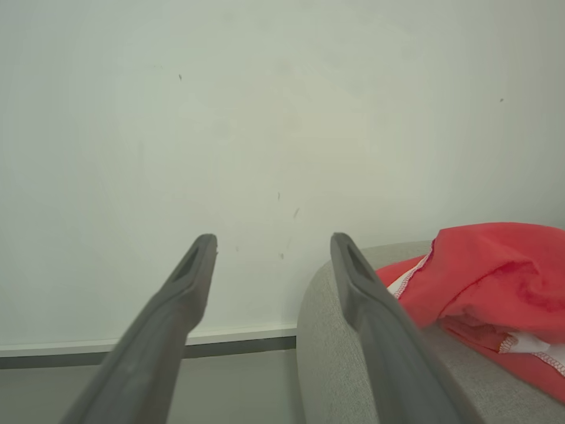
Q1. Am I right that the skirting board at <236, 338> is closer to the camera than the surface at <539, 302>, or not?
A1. no

